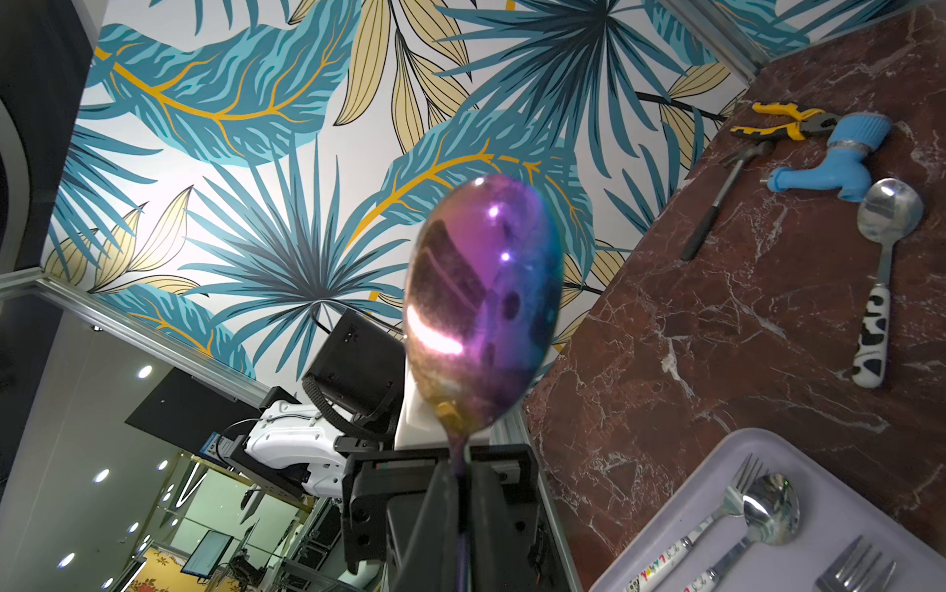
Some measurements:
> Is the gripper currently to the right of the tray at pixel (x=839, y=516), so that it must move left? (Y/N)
N
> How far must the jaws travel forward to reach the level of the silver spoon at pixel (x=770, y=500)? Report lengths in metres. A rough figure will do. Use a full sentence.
Ignoring sideways offset, the silver spoon at pixel (x=770, y=500) is ahead of the fingertips along the approach axis by 0.10 m.
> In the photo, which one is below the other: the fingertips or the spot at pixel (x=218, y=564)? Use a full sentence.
The spot at pixel (x=218, y=564) appears below the fingertips in the photo.
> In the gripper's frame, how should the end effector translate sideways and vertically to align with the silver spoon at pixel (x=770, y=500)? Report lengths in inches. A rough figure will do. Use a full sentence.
To center the silver spoon at pixel (x=770, y=500) on the tool axis, the gripper moves 9 in right and 6 in down.
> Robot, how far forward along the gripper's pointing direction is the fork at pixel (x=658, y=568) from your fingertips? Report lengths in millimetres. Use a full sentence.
Counting only the direction the gripper points, the fork at pixel (x=658, y=568) is ahead of the jaw tips by 109 mm.
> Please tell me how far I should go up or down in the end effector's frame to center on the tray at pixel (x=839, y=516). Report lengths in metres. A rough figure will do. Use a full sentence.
The TCP, moving up or down in gripper coordinates to center on the tray at pixel (x=839, y=516), needs to go 0.15 m down.
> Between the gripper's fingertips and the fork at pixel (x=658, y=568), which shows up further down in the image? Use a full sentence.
The fork at pixel (x=658, y=568) is further down in the image.
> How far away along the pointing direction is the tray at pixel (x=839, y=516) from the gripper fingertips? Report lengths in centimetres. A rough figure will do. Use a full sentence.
The forward offset of the tray at pixel (x=839, y=516) from the gripper's fingertips along the gripper's axis is 8 cm.
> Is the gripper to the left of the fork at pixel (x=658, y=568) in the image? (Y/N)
Y
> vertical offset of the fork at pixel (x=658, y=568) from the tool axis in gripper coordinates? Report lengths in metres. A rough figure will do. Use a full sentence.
The up/down offset of the fork at pixel (x=658, y=568) from the tool axis, in the gripper's frame, is 0.27 m down.
